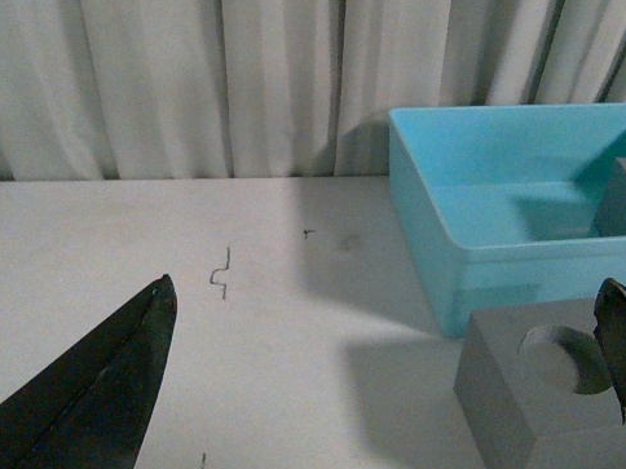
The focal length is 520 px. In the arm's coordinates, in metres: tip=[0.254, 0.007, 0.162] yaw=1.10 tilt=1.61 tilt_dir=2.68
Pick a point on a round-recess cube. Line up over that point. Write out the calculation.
Round-recess cube: pixel (545, 388)
Spot straight below the gripper: below the picture
Offset right in the picture ≈ 0.117 m
Offset up in the picture ≈ 0.117 m
Picture right, in the arm's axes = (cos(yaw), sin(yaw)) = (cos(1.10), sin(1.10)) = (0.454, 0.891)
Picture up, in the arm's axes = (-sin(yaw), cos(yaw)) = (-0.891, 0.454)
Move = offset right × picture right + offset up × picture up = 0.117 × (0.454, 0.891) + 0.117 × (-0.891, 0.454) = (-0.051, 0.157) m
New position = tip + move = (0.254, 0.007) + (-0.051, 0.157) = (0.203, 0.164) m
Length of the move = √((-0.051)² + 0.157²) = 0.165 m
Lined up to begin with (within 0.02 m)? 0.165 ≥ 0.02, so no
